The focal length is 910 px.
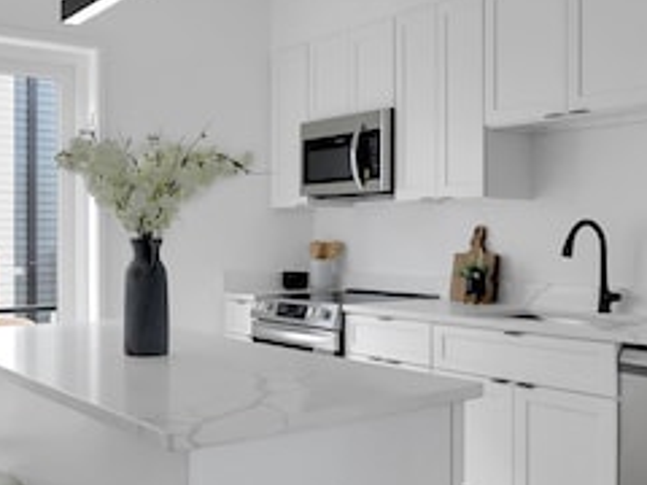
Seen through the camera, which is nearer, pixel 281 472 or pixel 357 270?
pixel 281 472

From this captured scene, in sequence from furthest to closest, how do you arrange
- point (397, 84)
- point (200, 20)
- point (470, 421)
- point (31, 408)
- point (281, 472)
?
point (200, 20) → point (397, 84) → point (470, 421) → point (31, 408) → point (281, 472)

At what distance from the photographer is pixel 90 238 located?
16.2 feet

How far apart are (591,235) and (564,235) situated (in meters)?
0.14

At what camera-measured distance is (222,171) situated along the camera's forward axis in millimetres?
2507

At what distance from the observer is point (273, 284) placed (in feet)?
18.0

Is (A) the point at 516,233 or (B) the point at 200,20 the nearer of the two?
(A) the point at 516,233

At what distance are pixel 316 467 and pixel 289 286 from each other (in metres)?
3.74

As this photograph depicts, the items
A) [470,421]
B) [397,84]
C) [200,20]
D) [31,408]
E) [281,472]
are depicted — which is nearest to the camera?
[281,472]

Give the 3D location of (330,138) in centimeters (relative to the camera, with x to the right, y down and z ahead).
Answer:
(5, -55, 485)

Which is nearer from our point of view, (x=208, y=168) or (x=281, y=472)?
(x=281, y=472)

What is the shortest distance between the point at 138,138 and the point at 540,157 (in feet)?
7.25

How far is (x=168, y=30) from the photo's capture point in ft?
16.8

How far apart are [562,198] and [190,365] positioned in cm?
219

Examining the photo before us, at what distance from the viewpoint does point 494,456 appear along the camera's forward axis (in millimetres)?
3458

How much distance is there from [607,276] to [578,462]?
36.6 inches

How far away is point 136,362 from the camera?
241 cm

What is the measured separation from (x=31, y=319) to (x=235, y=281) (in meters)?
1.11

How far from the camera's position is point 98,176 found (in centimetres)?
242

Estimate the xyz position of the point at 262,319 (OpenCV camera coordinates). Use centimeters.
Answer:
(-30, 41, 482)

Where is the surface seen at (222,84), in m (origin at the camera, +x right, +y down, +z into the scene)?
(-0.55, -0.89, 5.30)

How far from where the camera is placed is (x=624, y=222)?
3675 mm

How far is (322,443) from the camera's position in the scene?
5.70 feet
